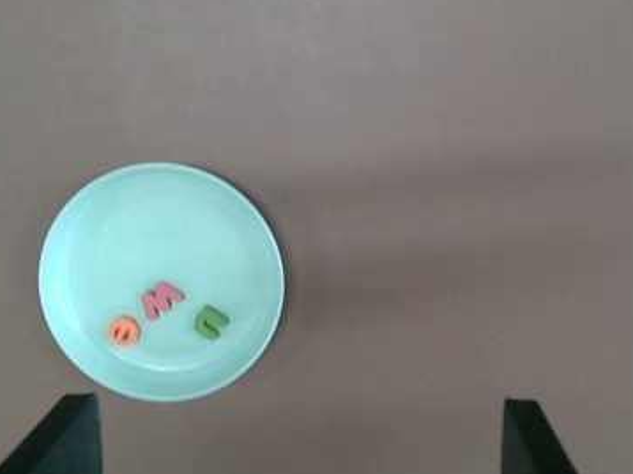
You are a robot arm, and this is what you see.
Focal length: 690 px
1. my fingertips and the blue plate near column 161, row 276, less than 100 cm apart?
yes
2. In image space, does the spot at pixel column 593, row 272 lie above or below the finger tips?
above
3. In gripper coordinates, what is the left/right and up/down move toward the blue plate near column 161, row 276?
left: 14.6 cm, down: 8.2 cm
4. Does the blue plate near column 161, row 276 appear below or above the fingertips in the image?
above
